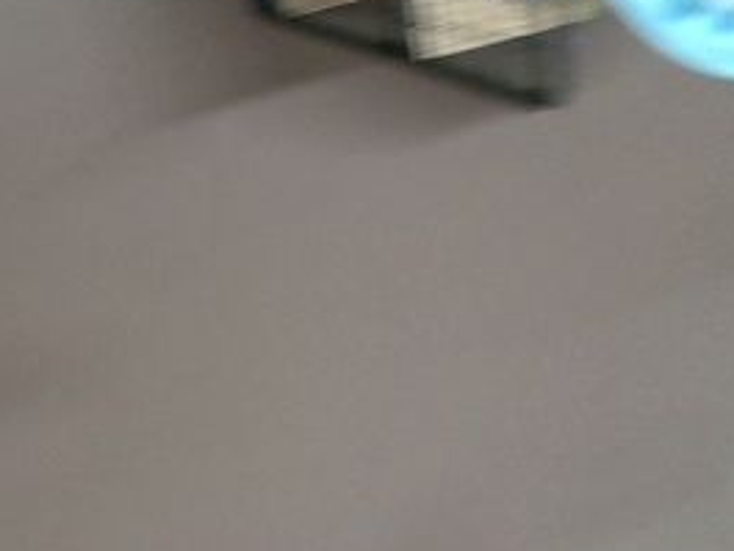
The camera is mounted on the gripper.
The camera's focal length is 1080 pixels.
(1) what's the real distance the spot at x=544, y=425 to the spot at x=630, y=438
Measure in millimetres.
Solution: approx. 63 mm
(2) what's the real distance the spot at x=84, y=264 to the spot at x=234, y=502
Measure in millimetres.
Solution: approx. 166 mm
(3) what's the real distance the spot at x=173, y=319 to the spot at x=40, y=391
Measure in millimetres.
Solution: approx. 76 mm
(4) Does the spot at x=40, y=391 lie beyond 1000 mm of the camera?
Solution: no
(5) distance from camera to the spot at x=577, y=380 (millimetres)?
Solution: approx. 650 mm
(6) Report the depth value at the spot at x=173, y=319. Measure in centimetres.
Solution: approx. 53.7 cm
